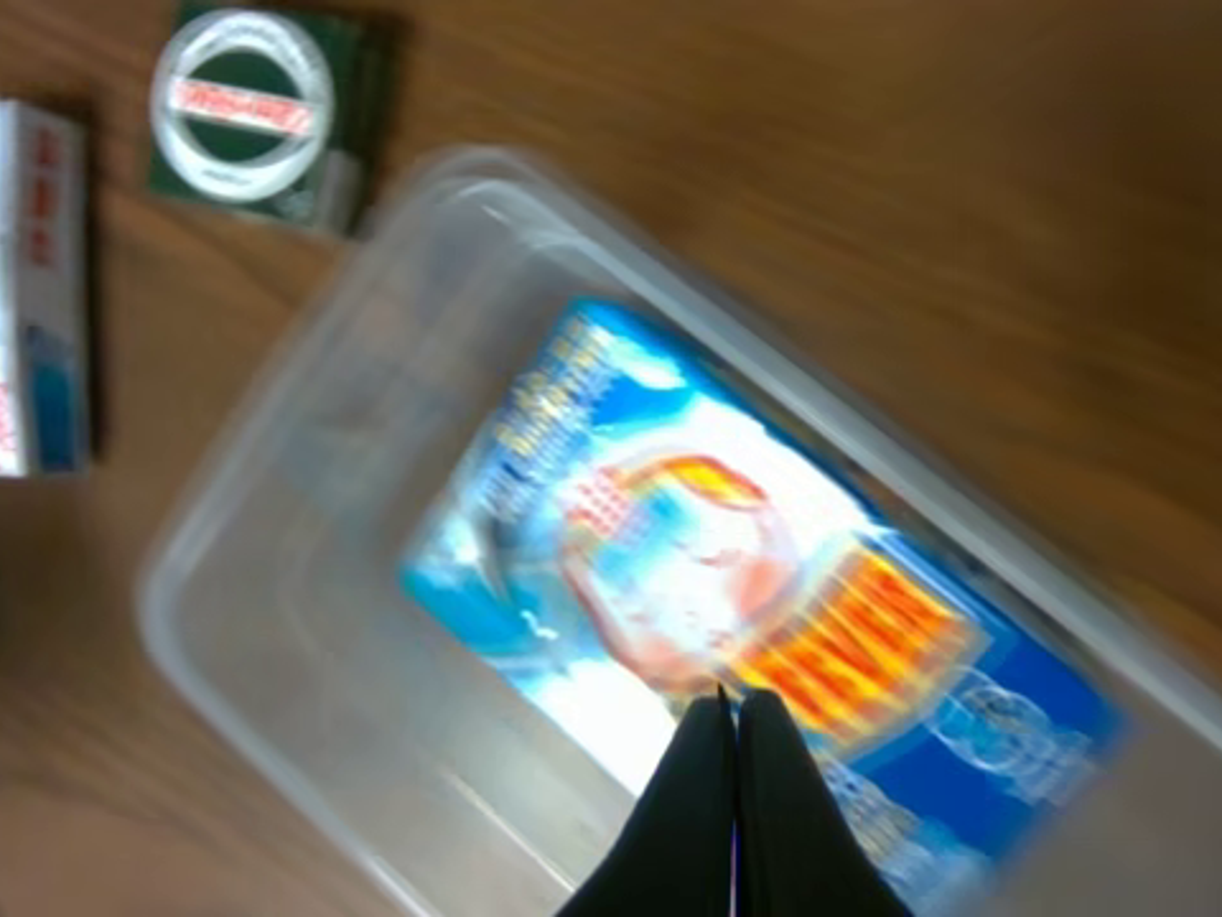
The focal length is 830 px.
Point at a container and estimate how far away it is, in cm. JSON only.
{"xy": [1213, 829], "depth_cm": 22.9}
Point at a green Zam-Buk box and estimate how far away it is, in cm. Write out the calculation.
Location: (268, 80)
Edges: (153, 82), (376, 136)
Span in the image = √((376 - 153)² + (136 - 82)²) = 229 px
True span ≈ 6.6 cm
Depth = focal length · true span / span in the image = 830 · 6.6 / 229 = 23.9 cm
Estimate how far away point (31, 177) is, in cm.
26.1
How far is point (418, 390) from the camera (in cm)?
26.5
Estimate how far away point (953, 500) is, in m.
0.238
